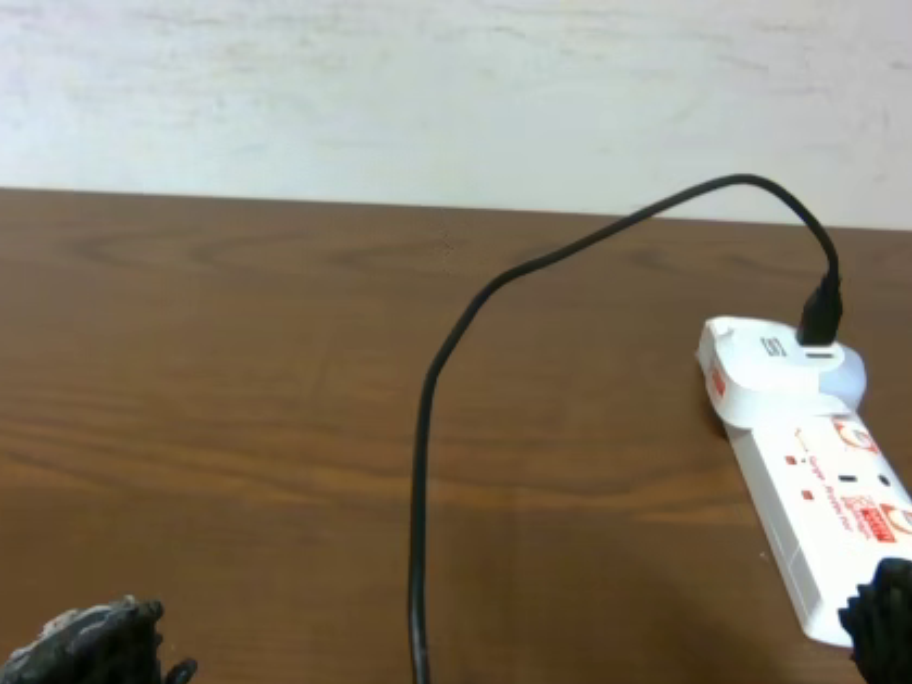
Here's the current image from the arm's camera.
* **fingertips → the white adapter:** 9 in
